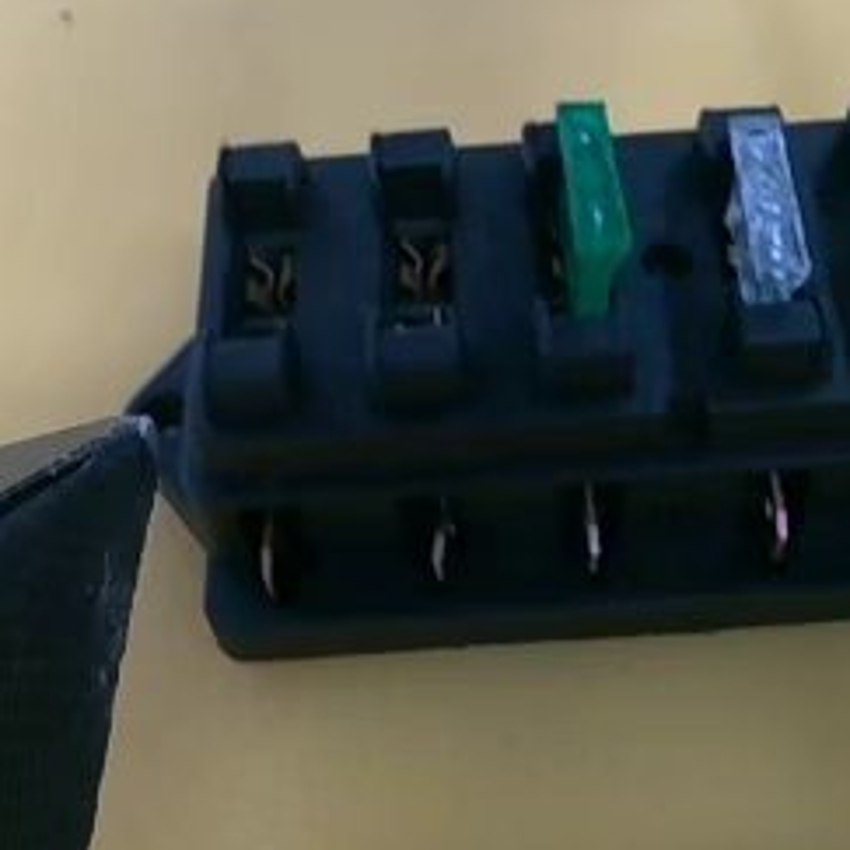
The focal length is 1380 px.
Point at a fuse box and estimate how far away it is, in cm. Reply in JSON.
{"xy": [757, 365], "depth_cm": 12.4}
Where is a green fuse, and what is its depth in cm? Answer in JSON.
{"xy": [592, 243], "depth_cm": 12.8}
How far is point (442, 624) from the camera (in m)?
0.137
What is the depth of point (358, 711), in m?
0.141
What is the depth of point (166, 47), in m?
0.198
